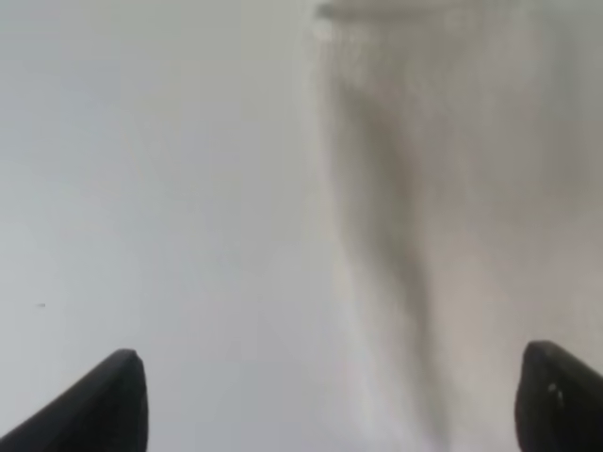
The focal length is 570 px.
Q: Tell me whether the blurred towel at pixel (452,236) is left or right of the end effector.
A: Right.
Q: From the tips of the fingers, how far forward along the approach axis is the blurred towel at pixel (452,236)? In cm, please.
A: 7.1 centimeters.
